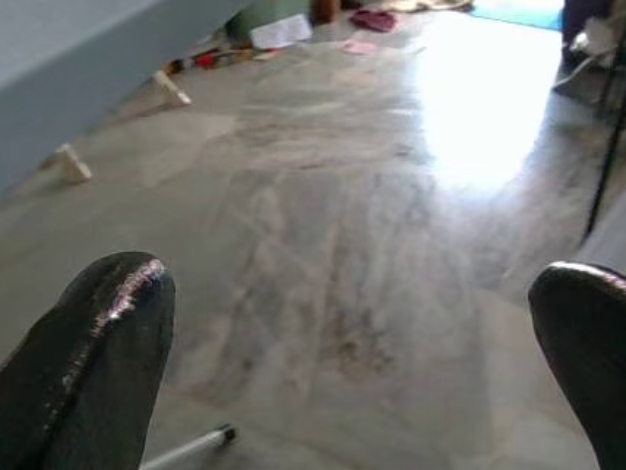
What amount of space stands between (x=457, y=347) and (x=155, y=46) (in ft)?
2.81

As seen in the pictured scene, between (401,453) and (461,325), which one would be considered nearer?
(401,453)

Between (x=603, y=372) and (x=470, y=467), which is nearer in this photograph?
(x=603, y=372)

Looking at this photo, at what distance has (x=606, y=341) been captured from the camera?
0.08 metres

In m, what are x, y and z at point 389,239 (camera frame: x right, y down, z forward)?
(0.176, 0.010, 1.370)

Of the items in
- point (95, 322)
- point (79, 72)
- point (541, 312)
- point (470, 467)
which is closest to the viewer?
point (95, 322)

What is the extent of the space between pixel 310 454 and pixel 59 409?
915 mm

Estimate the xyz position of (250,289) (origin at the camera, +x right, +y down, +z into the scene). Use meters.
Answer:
(-0.127, 0.111, 1.235)

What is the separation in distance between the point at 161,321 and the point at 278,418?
0.92m

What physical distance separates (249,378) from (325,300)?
0.24 m

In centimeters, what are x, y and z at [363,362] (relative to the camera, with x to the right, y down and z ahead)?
(9.1, 22.8, 106.7)

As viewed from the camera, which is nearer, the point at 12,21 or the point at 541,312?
the point at 541,312

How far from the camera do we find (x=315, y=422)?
3.164ft

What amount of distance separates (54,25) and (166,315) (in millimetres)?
325

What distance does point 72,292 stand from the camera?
8.3cm

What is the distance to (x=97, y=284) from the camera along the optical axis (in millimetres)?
83

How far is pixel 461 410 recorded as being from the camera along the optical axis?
3.211 ft

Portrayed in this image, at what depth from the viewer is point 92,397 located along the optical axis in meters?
0.07

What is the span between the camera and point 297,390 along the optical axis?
3.344 feet

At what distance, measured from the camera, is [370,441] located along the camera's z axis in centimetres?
93.4

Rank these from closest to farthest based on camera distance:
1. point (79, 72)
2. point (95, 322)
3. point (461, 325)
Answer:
1. point (95, 322)
2. point (79, 72)
3. point (461, 325)

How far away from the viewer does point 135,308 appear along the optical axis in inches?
3.22

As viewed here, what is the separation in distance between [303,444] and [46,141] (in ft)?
2.42
